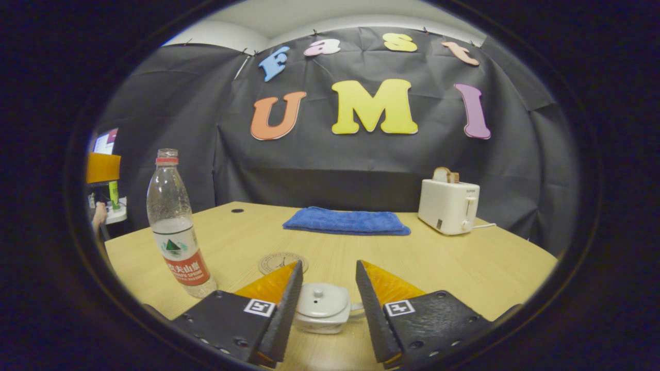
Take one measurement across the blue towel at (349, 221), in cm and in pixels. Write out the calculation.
Real size ≈ 33.8 cm
Opposite edges: (291, 218), (405, 225)
Size in the image = √((405 − 291)² + (225 − 218)²) = 114 px
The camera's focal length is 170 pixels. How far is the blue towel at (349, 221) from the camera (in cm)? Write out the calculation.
Distance from the camera = focal length × real size ÷ size in the image = 170 × 33.8 ÷ 114 = 50.4 cm
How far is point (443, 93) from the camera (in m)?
0.463
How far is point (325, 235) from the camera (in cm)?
44.5
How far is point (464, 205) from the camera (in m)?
0.367
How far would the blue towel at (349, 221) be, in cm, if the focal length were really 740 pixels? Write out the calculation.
Distance from the camera = focal length × real size ÷ size in the image = 740 × 33.8 ÷ 114 = 219.4 cm
